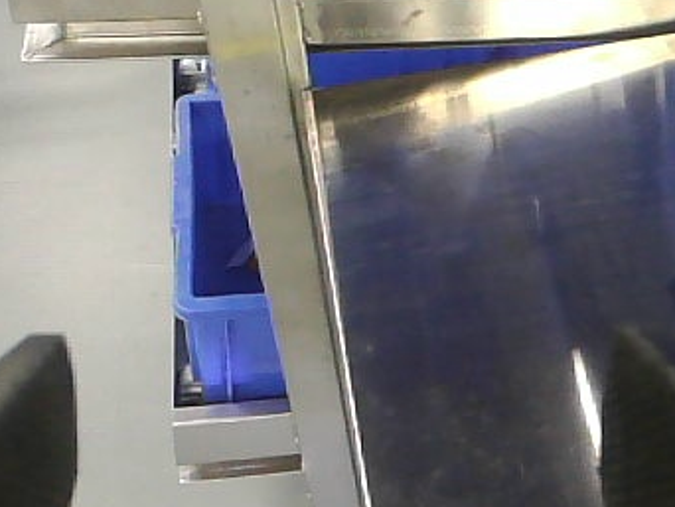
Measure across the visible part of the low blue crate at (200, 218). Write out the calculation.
Real size: about 34.4 cm
Edge pixels: (175, 110), (243, 398)
Size in the image = sqrt((243 - 175)^2 + (398 - 110)^2) = 296 px
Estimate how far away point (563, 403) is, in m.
0.46
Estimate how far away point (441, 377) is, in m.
0.48
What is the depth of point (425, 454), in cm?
44.9
